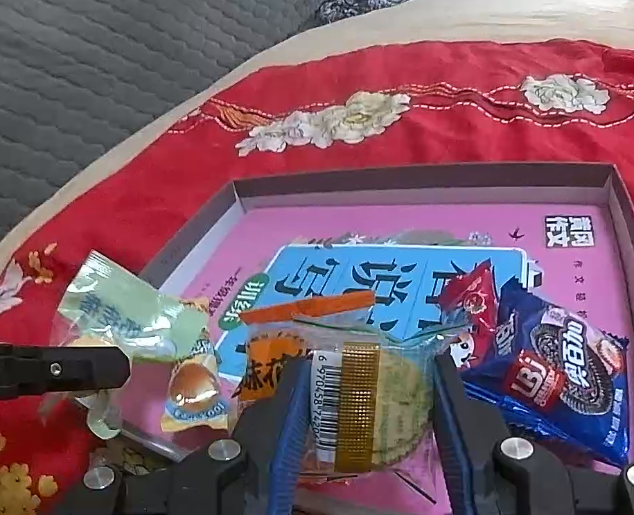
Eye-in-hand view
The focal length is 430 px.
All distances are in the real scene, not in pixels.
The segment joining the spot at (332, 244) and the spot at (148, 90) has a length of 69.6 centimeters.
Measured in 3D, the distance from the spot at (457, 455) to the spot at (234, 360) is 17.4 centimeters.
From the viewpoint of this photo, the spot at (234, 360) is 23.3 centimeters away.
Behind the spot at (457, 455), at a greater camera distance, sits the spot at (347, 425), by 3.0 centimeters.
